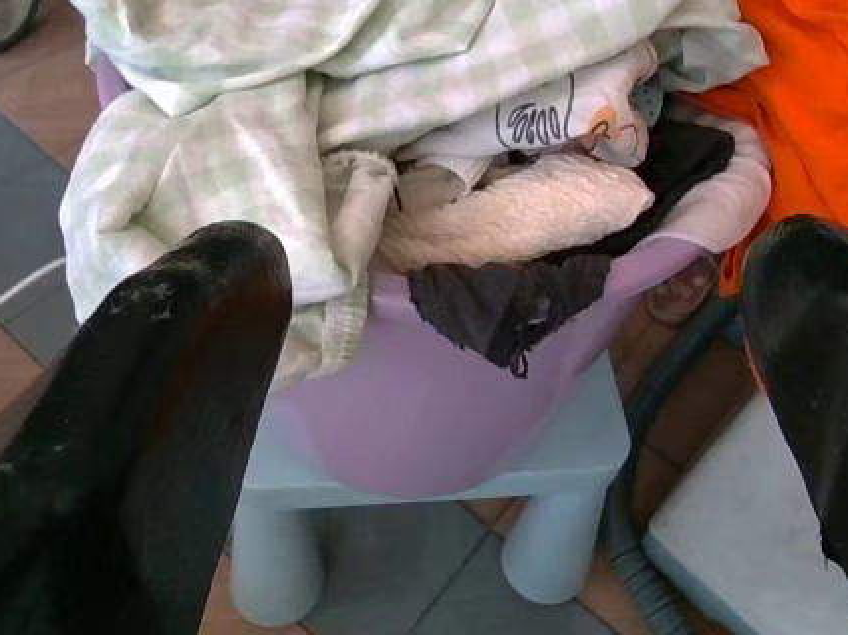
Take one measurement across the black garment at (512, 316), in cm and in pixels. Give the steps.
Physical size ≈ 4.2 cm
Edge pixels: (509, 265), (517, 376)
Apparent size = √((517 − 509)² + (376 − 265)²) = 111 px
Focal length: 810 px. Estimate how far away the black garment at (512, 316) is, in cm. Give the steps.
Distance = focal length × physical size / apparent size = 810 × 4.2 / 111 = 30.6 cm
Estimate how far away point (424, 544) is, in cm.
83.7
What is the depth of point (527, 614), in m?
0.807
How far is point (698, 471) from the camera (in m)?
0.700
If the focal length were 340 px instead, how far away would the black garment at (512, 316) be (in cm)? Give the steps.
Distance = focal length × physical size / apparent size = 340 × 4.2 / 111 = 12.9 cm
